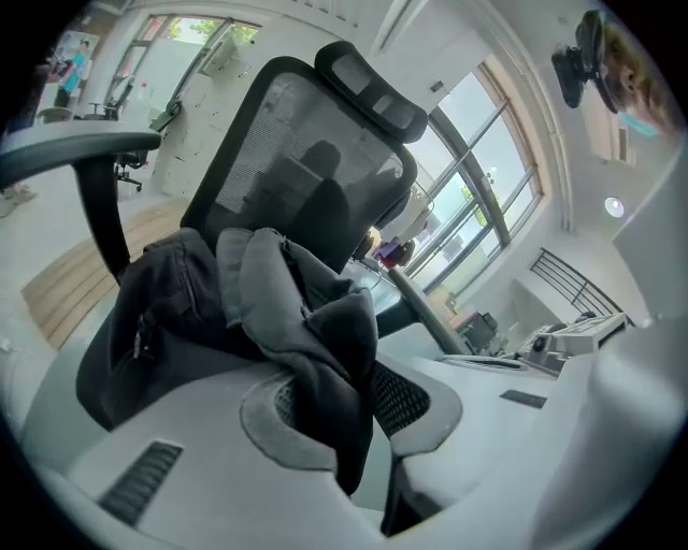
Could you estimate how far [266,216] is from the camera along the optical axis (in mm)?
386

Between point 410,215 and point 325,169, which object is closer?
point 325,169

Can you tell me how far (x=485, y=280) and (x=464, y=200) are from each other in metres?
2.15

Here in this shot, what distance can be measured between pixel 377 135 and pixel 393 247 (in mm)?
2123

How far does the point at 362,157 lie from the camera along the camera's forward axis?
0.39 meters

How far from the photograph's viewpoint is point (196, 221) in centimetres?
31.6

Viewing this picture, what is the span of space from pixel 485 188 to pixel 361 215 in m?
3.56

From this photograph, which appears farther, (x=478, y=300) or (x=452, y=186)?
(x=478, y=300)

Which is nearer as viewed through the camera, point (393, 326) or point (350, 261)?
point (393, 326)

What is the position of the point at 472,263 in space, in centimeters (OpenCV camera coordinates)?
(303.3, -18.1, 329.9)

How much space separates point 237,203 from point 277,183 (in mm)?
116

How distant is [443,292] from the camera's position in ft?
10.54

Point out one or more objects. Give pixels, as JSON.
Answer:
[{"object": "bag", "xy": [195, 313]}, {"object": "mesh backrest", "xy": [291, 141]}]

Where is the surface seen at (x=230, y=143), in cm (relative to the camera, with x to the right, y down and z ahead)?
(-26.5, -29.8, 27.2)

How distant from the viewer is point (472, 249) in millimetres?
3055

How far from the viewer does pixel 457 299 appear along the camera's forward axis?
12.203 ft

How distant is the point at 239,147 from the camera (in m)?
0.29

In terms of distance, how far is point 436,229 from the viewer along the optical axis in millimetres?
2773
